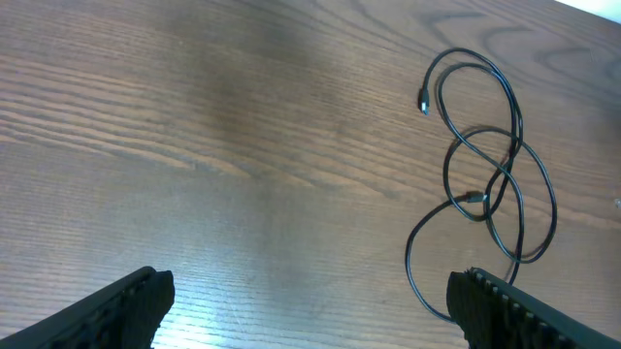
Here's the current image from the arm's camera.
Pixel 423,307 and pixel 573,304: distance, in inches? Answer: Around 9.5 inches, point to point.
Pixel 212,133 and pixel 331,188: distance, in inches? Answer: Around 5.8 inches, point to point.
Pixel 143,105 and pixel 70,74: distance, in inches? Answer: Around 2.9 inches, point to point.
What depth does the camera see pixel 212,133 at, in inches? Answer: Maybe 13.5 inches.
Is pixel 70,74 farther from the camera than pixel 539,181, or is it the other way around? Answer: Pixel 539,181 is further away.
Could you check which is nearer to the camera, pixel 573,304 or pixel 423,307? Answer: Pixel 423,307 is closer.
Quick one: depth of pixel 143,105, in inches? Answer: Maybe 12.9 inches.
